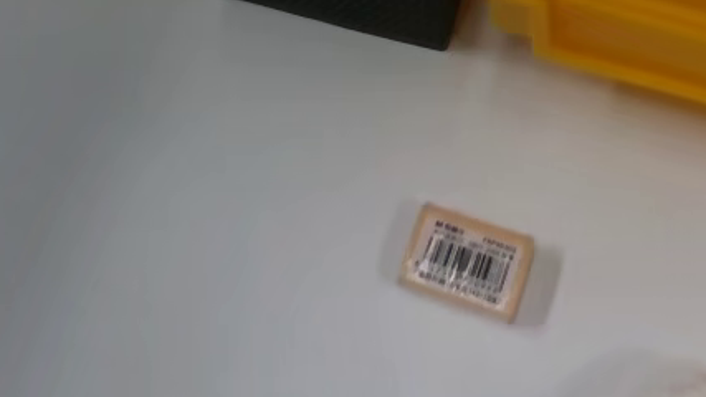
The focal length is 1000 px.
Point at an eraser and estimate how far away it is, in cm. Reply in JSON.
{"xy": [463, 260], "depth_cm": 26.3}
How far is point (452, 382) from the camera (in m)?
0.263
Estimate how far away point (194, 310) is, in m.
0.273
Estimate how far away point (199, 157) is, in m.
0.288
